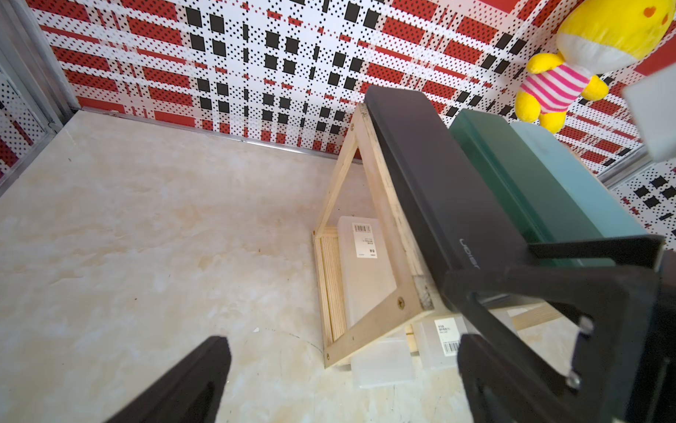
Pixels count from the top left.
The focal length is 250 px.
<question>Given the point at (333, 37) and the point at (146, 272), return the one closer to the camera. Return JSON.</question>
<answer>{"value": "point at (146, 272)"}</answer>
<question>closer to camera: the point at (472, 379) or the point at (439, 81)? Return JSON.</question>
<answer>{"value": "point at (472, 379)"}</answer>
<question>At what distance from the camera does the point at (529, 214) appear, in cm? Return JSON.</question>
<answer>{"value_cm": 21.2}</answer>
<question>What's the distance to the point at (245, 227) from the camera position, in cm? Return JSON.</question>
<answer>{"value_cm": 38.7}</answer>
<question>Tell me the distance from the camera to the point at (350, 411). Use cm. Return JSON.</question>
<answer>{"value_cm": 29.8}</answer>
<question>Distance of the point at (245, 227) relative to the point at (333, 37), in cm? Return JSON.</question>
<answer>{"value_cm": 31.3}</answer>
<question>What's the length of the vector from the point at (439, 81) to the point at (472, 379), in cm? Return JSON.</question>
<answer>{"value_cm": 49.2}</answer>
